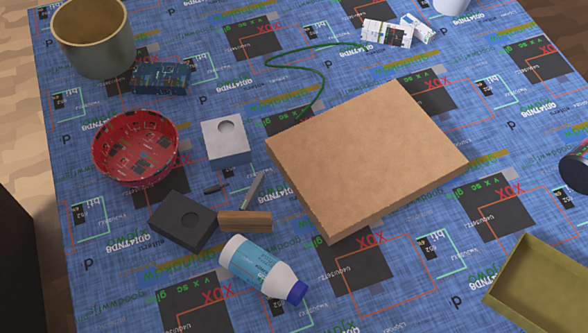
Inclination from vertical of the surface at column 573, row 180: 0 deg
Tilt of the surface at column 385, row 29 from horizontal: 2 deg
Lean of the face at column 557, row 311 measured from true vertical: 90 deg
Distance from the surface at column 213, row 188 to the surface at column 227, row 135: 3 in
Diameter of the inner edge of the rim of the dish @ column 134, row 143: 5 in
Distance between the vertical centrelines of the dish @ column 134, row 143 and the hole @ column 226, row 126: 5 in
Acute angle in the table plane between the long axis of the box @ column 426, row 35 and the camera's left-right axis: 50 deg
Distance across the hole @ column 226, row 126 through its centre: 1 in
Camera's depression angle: 58 deg
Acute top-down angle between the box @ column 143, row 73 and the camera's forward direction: 86 deg
